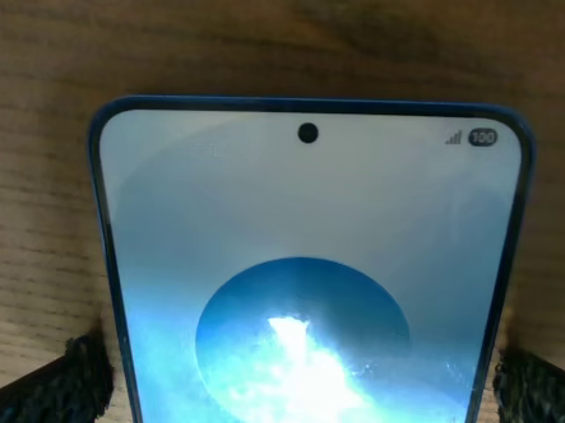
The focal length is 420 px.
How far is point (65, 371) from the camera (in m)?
0.08
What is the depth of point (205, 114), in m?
0.07
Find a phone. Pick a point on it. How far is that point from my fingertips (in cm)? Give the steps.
Where the fingertips would meet: at (299, 376), depth ≈ 9.5 cm
Phone: at (310, 218), depth ≈ 7.8 cm
Forward = object depth - fingertip depth = 7.8 - 9.5 = -1.7 cm
Right of the fingertips ≈ 0.2 cm
Down from the fingertips ≈ -3.6 cm
Total distance = √(forward² + right² + down²) = √((-1.7)² + 0.2² + (-3.6)²) = 4.0 cm
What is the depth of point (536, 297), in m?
0.09
